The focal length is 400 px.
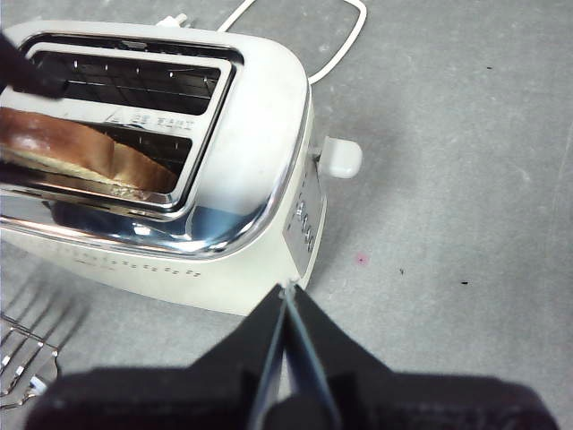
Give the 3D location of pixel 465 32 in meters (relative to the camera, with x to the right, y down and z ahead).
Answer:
(0.200, -0.212, 0.474)

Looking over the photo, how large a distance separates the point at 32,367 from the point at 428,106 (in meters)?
0.474

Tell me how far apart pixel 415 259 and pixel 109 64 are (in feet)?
0.965

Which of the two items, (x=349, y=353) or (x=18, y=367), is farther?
(x=18, y=367)

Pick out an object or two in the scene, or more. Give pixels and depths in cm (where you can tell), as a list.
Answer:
- cream lever knob [340, 157]: 27.2 cm
- white power cord [343, 54]

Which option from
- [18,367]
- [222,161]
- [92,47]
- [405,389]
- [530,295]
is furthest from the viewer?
[18,367]

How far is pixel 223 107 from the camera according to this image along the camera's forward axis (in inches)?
9.40

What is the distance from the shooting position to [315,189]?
297 mm

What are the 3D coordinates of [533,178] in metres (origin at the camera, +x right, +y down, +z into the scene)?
(0.229, -0.034, 0.388)

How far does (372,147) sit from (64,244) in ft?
0.999

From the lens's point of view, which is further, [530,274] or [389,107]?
[389,107]

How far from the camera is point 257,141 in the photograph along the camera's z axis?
0.227 m

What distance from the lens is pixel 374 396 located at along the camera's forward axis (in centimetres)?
5.5

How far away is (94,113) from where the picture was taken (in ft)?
0.810

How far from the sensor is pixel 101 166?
200mm

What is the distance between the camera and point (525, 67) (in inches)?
17.41

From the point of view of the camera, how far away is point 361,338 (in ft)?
1.148

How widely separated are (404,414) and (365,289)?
0.320 m
